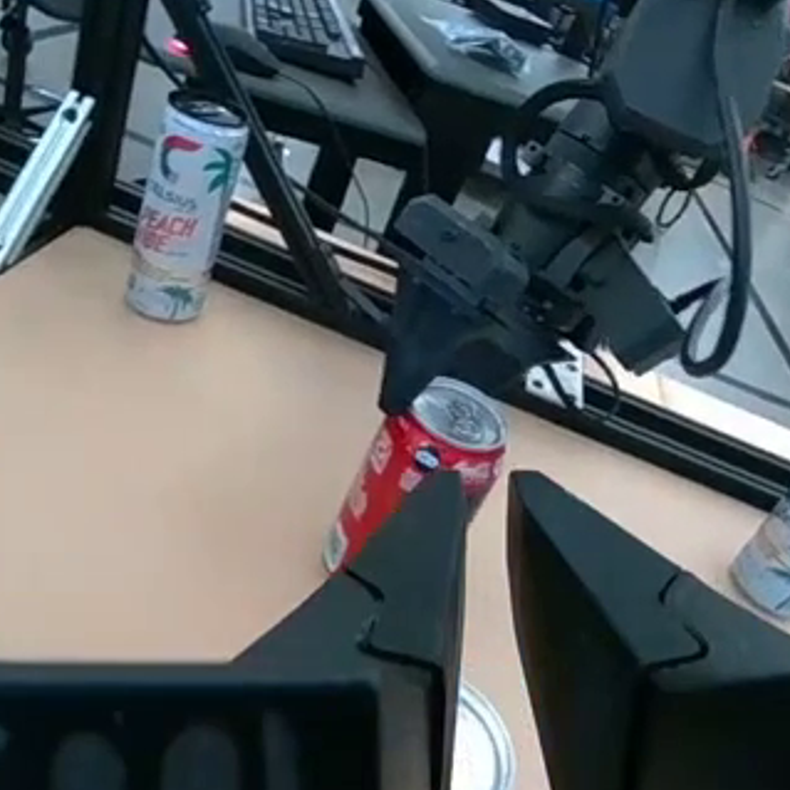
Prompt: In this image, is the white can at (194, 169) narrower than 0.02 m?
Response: nope

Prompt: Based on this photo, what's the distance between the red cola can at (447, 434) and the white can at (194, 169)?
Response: 0.273 m

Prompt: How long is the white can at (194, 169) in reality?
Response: 0.161 m

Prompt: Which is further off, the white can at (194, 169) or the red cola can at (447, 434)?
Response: the white can

